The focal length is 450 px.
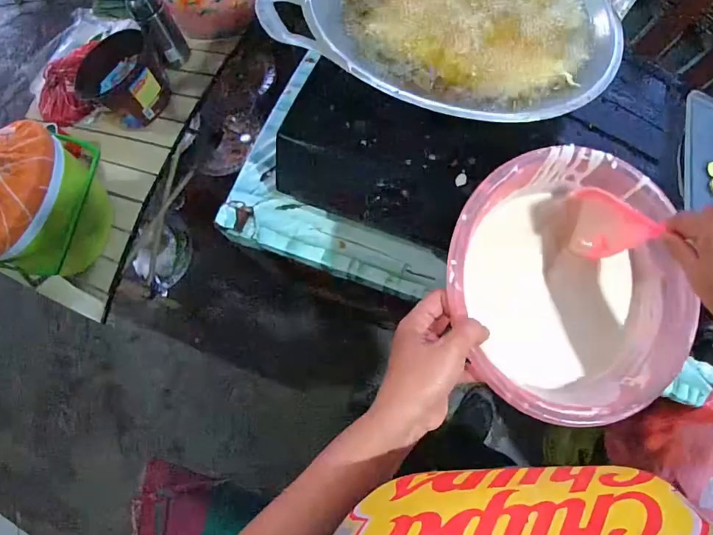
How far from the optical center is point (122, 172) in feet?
2.646

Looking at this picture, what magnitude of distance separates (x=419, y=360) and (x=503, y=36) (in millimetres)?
340

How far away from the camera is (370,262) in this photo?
21.30 inches

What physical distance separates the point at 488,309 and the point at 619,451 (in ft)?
1.655

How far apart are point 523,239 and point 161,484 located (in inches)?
48.57

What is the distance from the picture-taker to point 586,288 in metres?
0.409

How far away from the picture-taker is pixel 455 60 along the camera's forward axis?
1.327 ft

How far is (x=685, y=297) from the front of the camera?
1.132 ft

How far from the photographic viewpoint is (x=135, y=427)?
117.1 cm

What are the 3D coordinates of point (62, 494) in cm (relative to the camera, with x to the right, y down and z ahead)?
(-107.1, 69.1, 118.1)

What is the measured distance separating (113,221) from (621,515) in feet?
2.966

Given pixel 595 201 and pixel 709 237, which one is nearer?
pixel 709 237

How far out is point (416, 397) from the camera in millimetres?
302

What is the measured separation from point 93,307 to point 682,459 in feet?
3.519

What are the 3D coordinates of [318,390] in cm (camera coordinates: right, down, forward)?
(-11.2, 33.7, 122.8)

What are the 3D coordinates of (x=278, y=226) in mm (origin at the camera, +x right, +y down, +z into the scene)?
(-96, -52, 549)

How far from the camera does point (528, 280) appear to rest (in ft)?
1.359

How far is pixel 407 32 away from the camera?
41.3cm

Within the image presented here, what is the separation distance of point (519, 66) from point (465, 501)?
39.3cm
